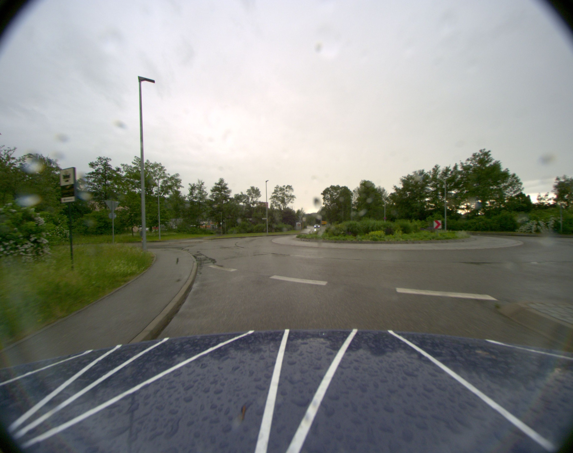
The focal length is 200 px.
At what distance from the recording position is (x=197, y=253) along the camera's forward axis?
1195 centimetres

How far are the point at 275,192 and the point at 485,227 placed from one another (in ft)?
187

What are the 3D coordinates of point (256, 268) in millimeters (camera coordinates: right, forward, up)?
(-1107, 7146, -1424)

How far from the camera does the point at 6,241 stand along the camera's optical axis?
613cm

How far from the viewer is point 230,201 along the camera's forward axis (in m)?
61.2

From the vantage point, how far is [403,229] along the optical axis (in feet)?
50.4

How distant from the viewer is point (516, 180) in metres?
34.8

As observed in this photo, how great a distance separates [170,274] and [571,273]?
39.2ft

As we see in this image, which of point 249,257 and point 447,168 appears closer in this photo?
point 249,257

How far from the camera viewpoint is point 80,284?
4.62 meters

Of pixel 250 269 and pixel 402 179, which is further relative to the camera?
pixel 402 179

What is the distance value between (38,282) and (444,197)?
141 feet

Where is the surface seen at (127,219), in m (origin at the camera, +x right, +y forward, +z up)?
(-22.27, 28.03, 1.34)

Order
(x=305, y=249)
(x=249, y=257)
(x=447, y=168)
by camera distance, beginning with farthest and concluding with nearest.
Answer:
(x=447, y=168) → (x=305, y=249) → (x=249, y=257)

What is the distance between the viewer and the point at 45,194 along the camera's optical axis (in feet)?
29.4

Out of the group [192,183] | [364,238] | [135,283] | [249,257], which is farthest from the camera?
[192,183]

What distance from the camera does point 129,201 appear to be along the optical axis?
2742cm

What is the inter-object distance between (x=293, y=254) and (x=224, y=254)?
3776mm

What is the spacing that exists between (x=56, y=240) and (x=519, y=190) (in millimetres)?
55315

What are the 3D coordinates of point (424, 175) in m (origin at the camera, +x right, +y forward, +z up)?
(26.52, 39.04, 10.32)

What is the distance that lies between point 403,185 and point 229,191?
45.2 m

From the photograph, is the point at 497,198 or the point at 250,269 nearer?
the point at 250,269

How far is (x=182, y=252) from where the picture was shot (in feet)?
41.8
